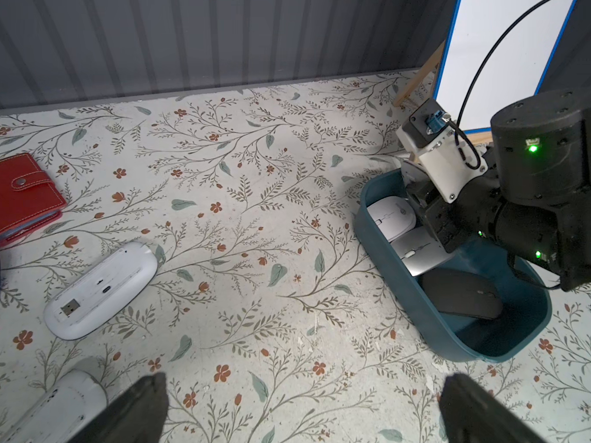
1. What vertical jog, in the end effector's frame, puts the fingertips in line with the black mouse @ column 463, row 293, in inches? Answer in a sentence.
For the arm to point straight at the black mouse @ column 463, row 293, its up/down shift in the tool frame is 6.3in down.
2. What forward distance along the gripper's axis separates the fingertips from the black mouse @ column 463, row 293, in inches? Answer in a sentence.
Ignoring sideways offset, the black mouse @ column 463, row 293 is ahead of the fingertips along the gripper's pointing direction by 9.3in.
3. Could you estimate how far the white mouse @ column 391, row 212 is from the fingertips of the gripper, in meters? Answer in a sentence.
The distance separating the white mouse @ column 391, row 212 from the fingertips is 0.350m.
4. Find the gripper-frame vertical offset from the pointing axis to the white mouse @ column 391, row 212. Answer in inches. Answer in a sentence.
The TCP, moving up or down in the end effector's frame to center on the white mouse @ column 391, row 212, needs to go 3.4in down.
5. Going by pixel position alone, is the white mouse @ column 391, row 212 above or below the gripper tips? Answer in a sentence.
The white mouse @ column 391, row 212 appears above the gripper tips in the image.
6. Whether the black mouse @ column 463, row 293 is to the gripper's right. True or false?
True
